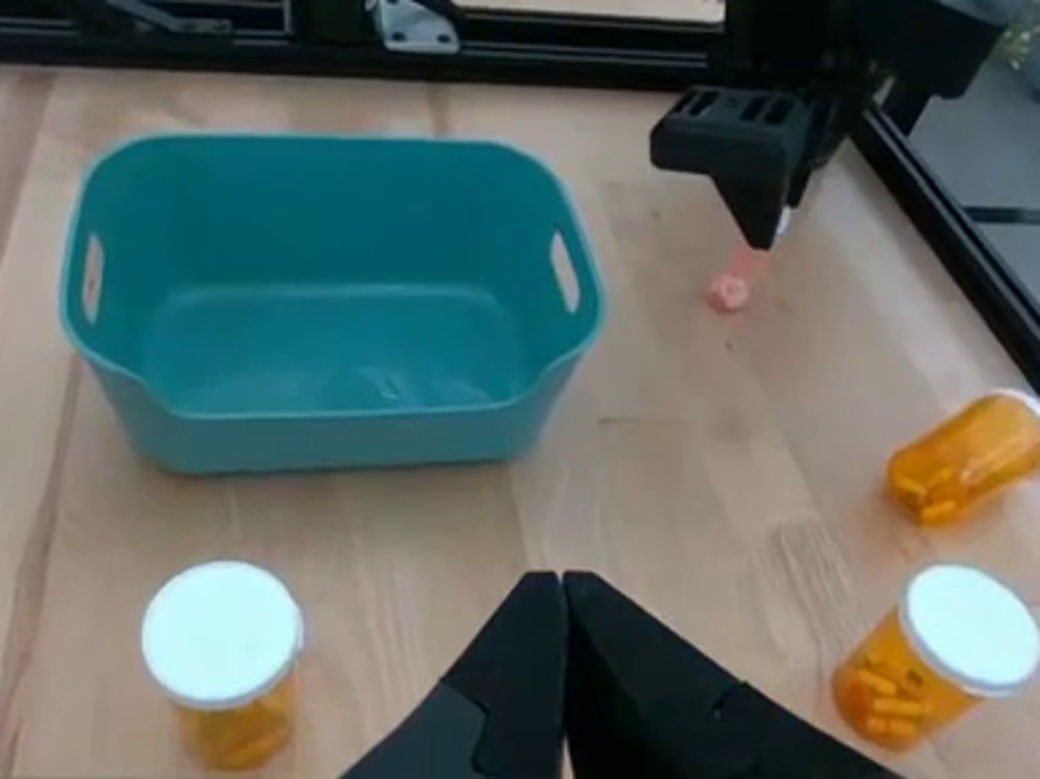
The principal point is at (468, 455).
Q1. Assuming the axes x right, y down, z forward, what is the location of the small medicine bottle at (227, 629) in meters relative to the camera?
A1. [-0.071, 0.051, 0.252]

